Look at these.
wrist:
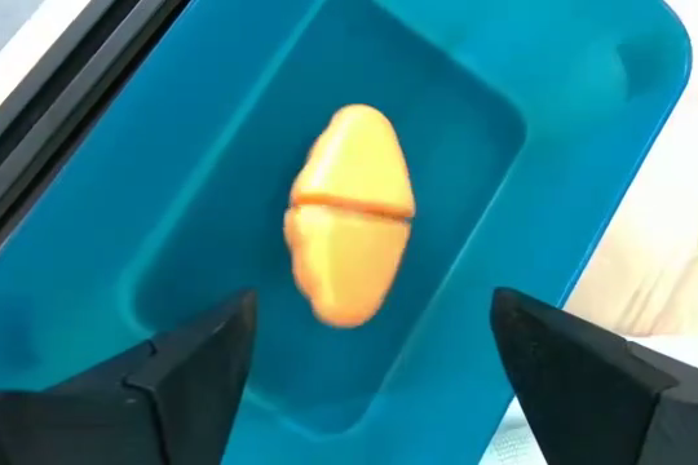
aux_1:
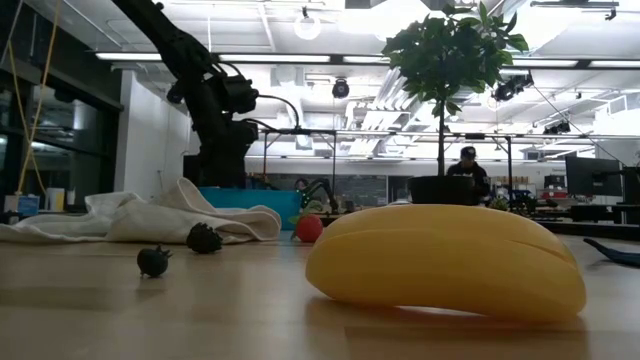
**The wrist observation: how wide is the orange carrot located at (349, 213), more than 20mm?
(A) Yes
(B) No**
A

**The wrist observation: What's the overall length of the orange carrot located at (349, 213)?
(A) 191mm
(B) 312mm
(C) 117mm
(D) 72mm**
D

